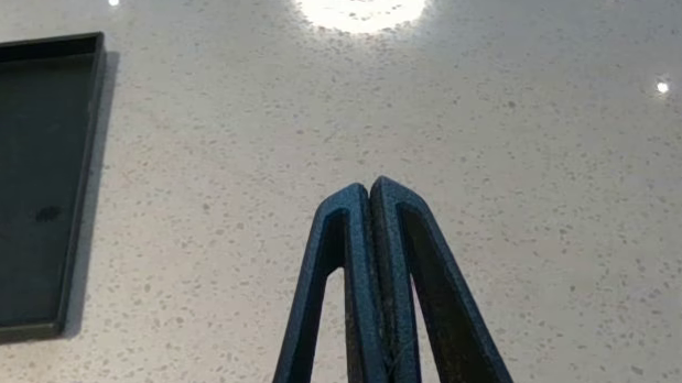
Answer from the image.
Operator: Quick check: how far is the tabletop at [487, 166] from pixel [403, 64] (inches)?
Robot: 4.2 in
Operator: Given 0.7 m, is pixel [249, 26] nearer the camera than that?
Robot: yes
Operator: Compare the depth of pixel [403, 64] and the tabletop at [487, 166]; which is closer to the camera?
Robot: the tabletop at [487, 166]
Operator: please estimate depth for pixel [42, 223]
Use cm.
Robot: 39.3 cm
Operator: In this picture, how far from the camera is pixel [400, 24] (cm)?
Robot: 51.9 cm
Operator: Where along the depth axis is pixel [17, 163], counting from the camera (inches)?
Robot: 16.8 in
